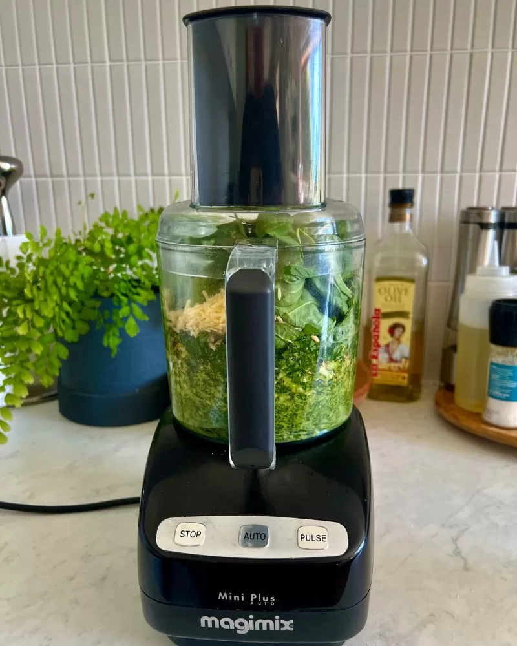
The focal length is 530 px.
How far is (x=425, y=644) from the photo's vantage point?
396 millimetres

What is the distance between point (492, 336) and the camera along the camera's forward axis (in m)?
0.66

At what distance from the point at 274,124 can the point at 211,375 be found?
0.22 m

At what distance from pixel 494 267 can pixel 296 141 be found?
0.41m

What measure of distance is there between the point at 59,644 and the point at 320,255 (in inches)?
14.4

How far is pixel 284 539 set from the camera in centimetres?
37

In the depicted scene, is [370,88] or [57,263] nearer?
[57,263]

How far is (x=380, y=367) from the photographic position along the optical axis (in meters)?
0.81

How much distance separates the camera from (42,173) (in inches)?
35.9

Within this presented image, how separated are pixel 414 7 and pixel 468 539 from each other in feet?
2.34

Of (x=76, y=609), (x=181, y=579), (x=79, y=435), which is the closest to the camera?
(x=181, y=579)

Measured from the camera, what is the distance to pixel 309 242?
438mm

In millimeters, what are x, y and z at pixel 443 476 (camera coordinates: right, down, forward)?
(218, 181, 623)

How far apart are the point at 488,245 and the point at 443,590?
488 millimetres

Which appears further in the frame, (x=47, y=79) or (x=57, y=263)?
(x=47, y=79)

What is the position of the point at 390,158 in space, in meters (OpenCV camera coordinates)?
(0.21, -0.26, 0.83)

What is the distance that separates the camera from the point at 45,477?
2.05 feet

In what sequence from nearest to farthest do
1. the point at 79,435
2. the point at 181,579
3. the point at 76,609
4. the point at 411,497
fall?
1. the point at 181,579
2. the point at 76,609
3. the point at 411,497
4. the point at 79,435

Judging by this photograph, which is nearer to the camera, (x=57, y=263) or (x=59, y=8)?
(x=57, y=263)

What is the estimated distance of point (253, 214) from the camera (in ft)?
1.45

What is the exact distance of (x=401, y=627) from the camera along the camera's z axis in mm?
412

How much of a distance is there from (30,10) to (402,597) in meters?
0.96

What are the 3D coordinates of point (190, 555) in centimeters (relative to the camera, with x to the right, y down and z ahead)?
(-5, 16, 37)
